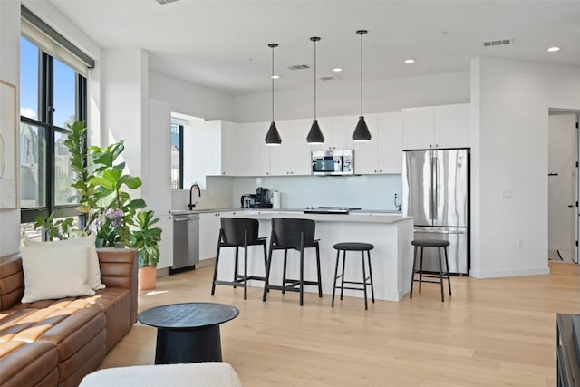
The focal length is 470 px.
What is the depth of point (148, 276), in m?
5.816
